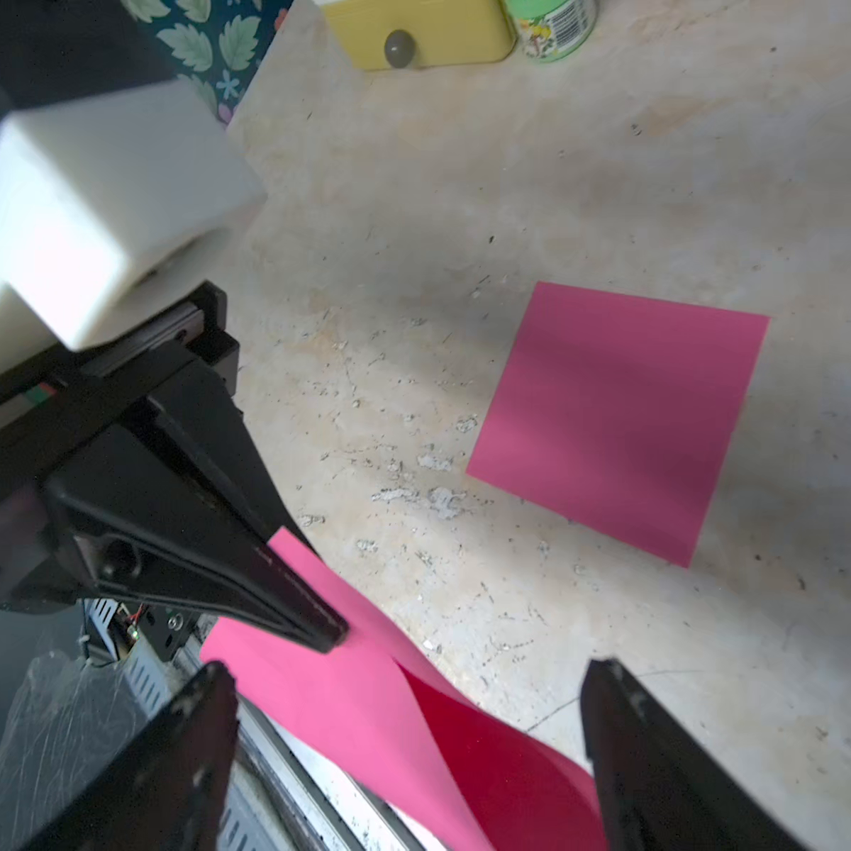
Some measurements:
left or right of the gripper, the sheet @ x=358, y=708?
left
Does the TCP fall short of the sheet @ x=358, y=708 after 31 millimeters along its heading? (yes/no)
No
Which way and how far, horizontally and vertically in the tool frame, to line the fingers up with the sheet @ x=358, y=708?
Left: 11 millimeters, down: 32 millimeters
